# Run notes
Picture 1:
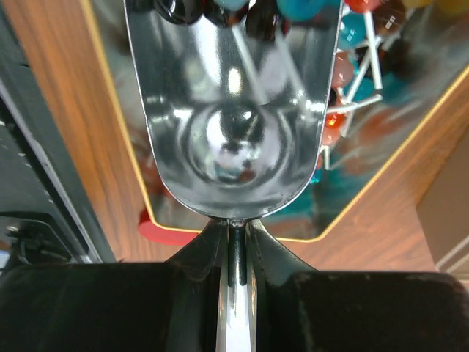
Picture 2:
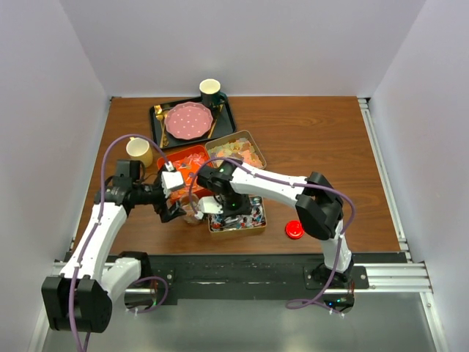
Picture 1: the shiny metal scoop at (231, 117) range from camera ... 108mm
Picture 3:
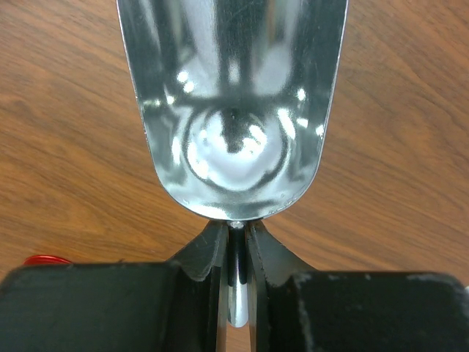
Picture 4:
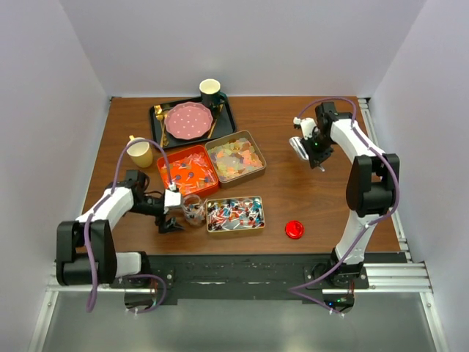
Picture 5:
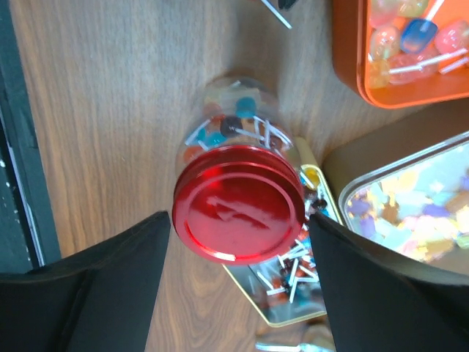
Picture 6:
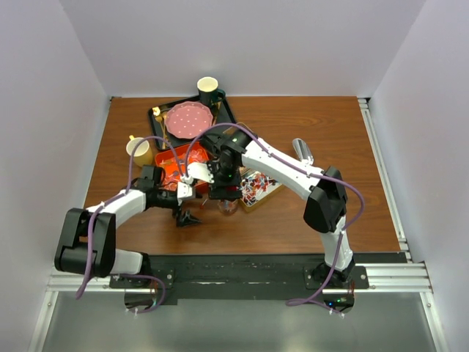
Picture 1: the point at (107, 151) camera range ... 211mm
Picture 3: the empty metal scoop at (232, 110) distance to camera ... 105mm
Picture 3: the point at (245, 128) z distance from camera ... 107mm
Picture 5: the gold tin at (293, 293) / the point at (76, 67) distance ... 321mm
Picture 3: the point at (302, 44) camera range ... 93mm
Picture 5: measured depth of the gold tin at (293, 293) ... 347mm
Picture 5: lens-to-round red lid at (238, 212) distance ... 133mm
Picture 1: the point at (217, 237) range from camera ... 107mm
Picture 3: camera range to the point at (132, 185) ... 217mm
